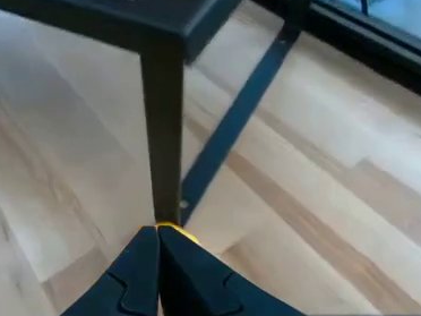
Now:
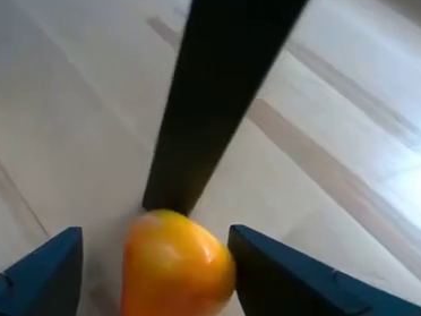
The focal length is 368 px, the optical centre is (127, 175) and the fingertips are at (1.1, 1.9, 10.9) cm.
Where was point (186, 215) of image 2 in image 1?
[177, 225]
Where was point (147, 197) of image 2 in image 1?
[156, 215]
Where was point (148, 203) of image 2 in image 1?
[158, 218]
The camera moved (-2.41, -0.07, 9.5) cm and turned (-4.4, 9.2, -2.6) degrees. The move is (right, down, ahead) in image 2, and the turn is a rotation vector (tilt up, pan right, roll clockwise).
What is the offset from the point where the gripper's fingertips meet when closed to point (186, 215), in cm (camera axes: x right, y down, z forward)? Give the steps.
Same point in image 1: (177, 225)
Lens distortion: small
Without the rotation = (177, 225) rotated by (4.4, -9.2, 2.6) degrees = (116, 197)
Parallax in x = 116 - 186 = -70 px
Pixels from centre = 116 - 127 = -11 px
Depth = (focal length * move right - pixels from centre * move ahead) / parallax = (368 * (-2.41) - (-11) * 9.5) / (-70) = (-886.88 - (-104.5)) / (-70) = -782.38 / (-70) = 11.2 cm
Right of the camera = (x - centre x) * depth / focal length = (186 - 127) * 11.2 / 368 = 1.8 cm
Down from the camera = (y - centre y) * depth / focal length = (215 - 175) * 11.2 / 368 = 1.2 cm
Offset = (right, down, depth) - fingertips = (1.8, 1.2, 11.2) - (1.1, 1.9, 10.9) = (0.7, -0.7, 0.3) cm
Between the fingers? yes
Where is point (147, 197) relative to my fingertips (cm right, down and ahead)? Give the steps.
Same point in image 1: (156, 215)
Lens distortion: small
Without the rotation = (156, 215) rotated by (4.4, -9.2, 2.6) degrees = (96, 186)
Parallax in x = 96 - 147 = -51 px
Pixels from centre = 96 - 127 = -31 px
Depth = (focal length * move right - pixels from centre * move ahead) / parallax = (368 * (-2.41) - (-31) * 9.5) / (-51) = (-886.88 - (-294.5)) / (-51) = -592.38 / (-51) = 11.6 cm
Right of the camera = (x - centre x) * depth / focal length = (147 - 127) * 11.6 / 368 = 0.6 cm
Down from the camera = (y - centre y) * depth / focal length = (197 - 175) * 11.6 / 368 = 0.7 cm
Offset = (right, down, depth) - fingertips = (0.6, 0.7, 11.6) - (1.1, 1.9, 10.9) = (-0.5, -1.2, 0.7) cm
Between the fingers? maybe
